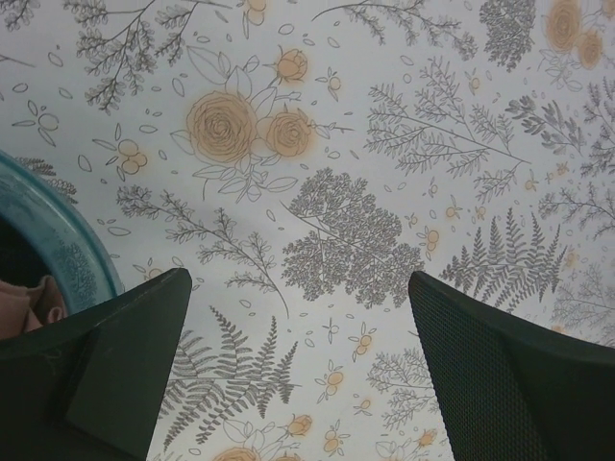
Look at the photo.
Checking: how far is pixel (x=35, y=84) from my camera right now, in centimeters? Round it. 18
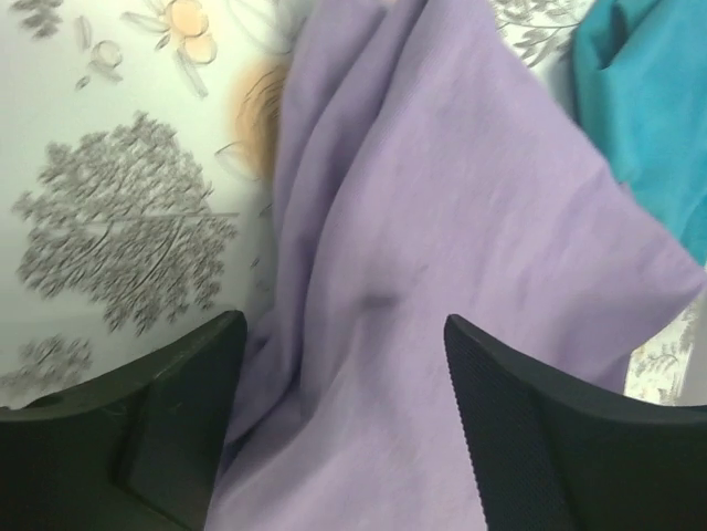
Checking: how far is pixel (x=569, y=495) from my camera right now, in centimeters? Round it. 7
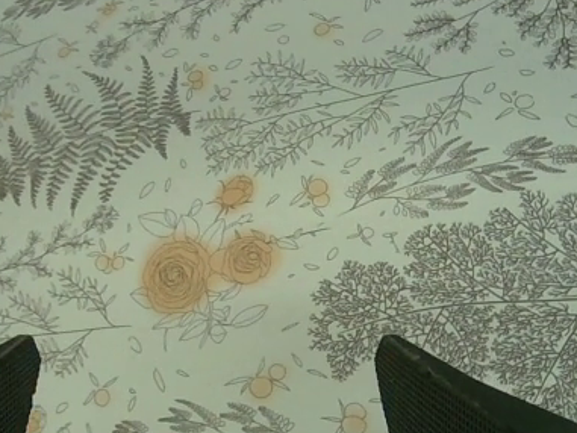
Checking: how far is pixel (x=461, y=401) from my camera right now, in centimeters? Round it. 10
